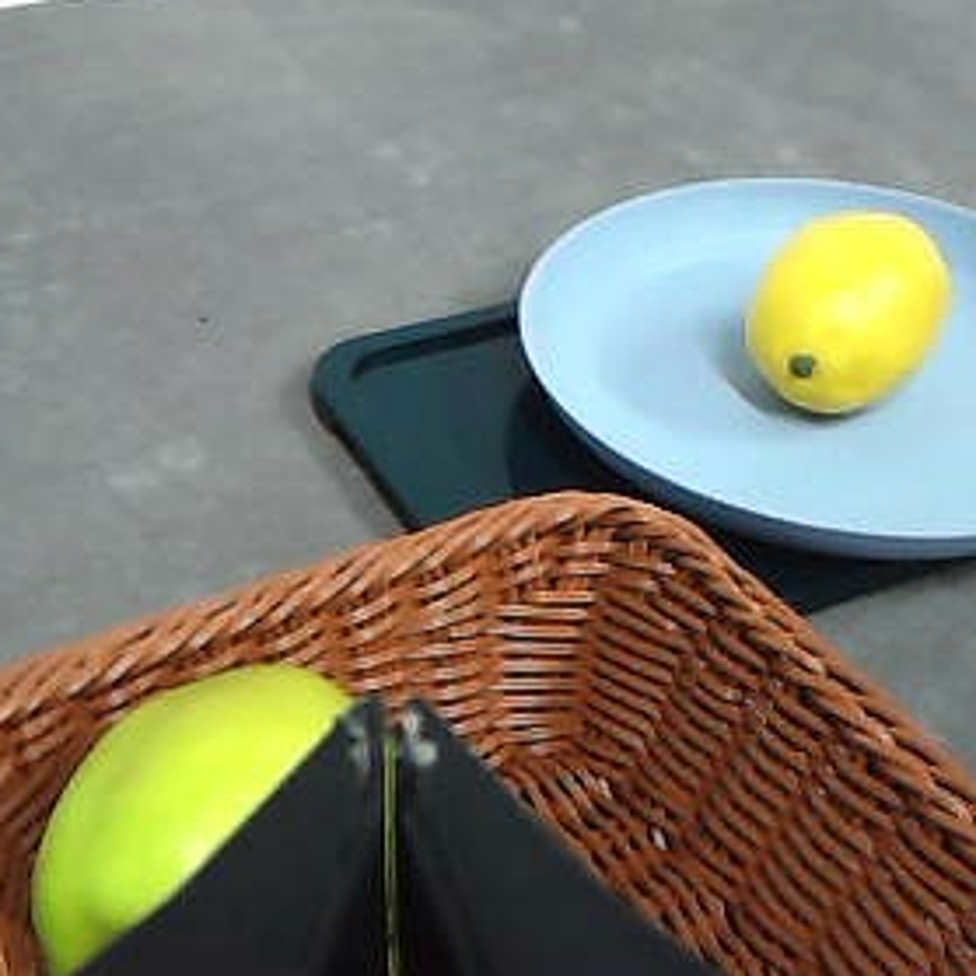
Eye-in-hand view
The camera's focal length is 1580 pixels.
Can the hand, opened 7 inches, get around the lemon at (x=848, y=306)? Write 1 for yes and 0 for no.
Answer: 1
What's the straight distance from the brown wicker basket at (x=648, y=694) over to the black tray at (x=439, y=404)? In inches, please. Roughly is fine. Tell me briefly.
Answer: 6 inches
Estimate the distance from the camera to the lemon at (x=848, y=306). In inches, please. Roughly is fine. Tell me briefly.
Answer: Roughly 19 inches from the viewpoint.
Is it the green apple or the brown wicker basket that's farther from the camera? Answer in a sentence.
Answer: It's the brown wicker basket.
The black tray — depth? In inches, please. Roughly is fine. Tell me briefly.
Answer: Roughly 20 inches from the viewpoint.
